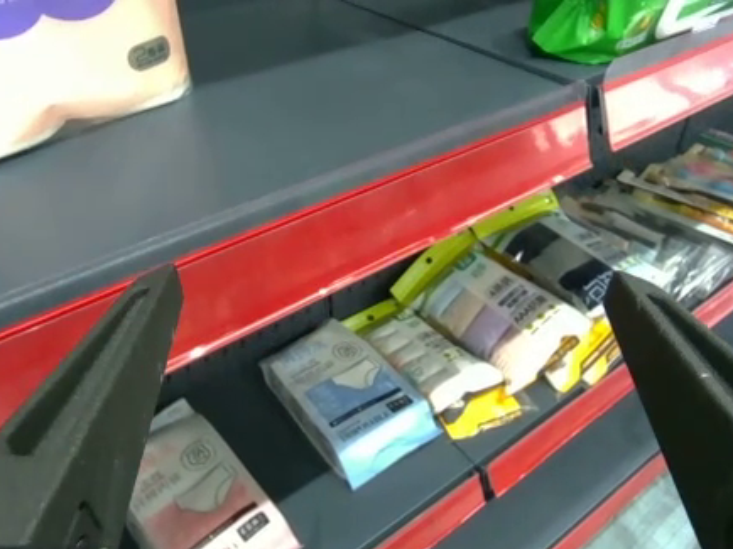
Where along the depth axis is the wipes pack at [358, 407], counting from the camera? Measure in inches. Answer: 24.7
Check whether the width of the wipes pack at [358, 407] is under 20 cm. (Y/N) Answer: Y
